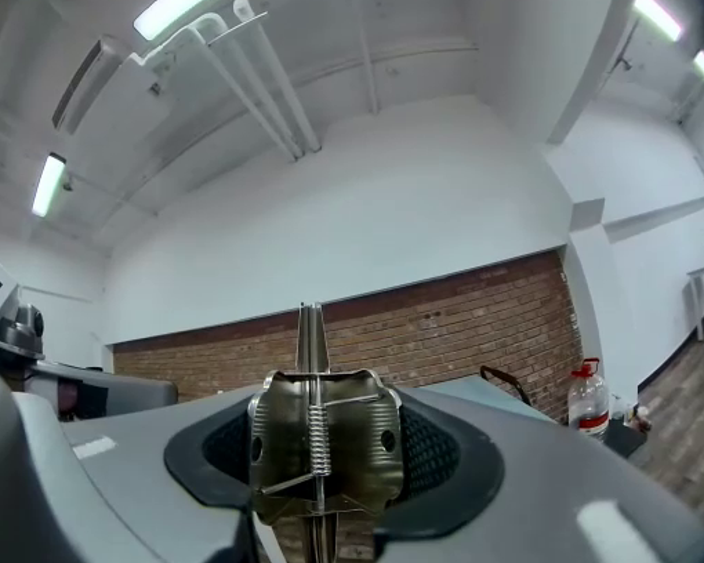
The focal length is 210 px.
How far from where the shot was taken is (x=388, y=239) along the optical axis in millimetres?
1357

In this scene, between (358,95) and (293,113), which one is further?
(358,95)

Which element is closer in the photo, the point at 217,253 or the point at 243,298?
the point at 243,298

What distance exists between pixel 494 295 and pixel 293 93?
2.00m

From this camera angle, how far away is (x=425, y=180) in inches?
55.11

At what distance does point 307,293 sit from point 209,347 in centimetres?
116.0

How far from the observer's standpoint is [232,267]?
1.57m

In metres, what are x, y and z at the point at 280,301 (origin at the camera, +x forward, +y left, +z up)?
(1.411, 0.503, -0.143)

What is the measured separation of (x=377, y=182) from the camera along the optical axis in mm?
1468

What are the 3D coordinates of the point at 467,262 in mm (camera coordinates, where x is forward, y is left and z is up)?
(1227, -720, 116)

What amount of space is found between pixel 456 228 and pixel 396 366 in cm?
97.8

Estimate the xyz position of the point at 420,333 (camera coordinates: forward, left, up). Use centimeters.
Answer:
(132.0, -45.0, -33.6)

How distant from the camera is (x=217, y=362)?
5.111 ft

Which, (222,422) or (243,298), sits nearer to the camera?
(222,422)

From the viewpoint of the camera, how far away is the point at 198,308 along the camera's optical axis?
155.7 centimetres

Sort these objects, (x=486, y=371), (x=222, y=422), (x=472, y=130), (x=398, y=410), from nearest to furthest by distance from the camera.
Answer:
1. (x=222, y=422)
2. (x=398, y=410)
3. (x=486, y=371)
4. (x=472, y=130)

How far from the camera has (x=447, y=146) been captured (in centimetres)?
143.0

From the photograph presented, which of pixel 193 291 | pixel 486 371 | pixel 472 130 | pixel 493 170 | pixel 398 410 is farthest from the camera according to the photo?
pixel 193 291

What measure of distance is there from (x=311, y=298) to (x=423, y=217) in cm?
92.9

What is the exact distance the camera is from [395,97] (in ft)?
5.13

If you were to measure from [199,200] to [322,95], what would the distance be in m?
1.68

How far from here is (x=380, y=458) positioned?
2.95 inches

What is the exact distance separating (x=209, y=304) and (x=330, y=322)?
1.08 m
